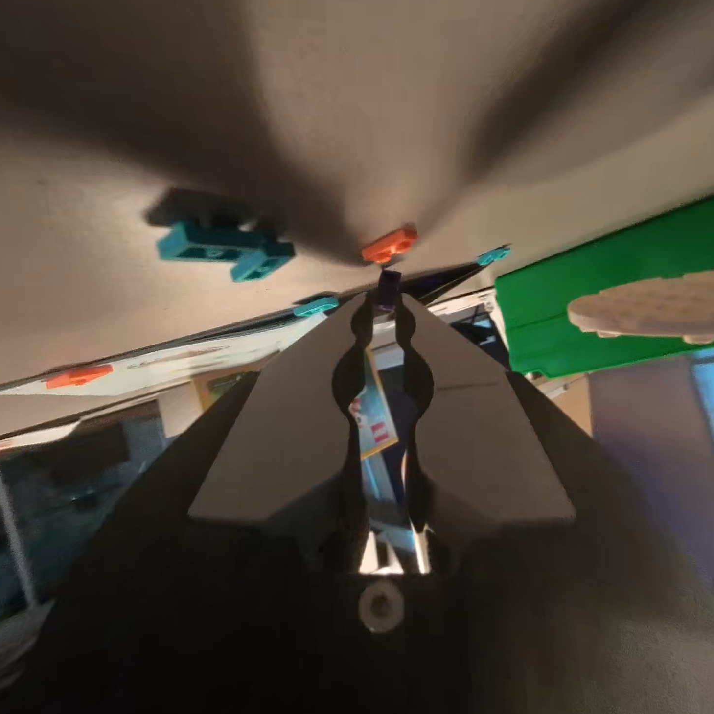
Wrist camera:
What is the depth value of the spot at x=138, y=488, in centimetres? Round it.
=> Roughly 7 centimetres from the viewpoint.
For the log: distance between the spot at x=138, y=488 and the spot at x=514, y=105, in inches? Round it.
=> About 4 inches, straight-line.
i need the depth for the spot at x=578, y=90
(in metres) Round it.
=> Approximately 0.06 metres.
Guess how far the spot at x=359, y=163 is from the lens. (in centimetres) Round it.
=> It's about 6 centimetres away.
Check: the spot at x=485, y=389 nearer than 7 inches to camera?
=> Yep
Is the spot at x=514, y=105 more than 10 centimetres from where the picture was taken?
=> Nope
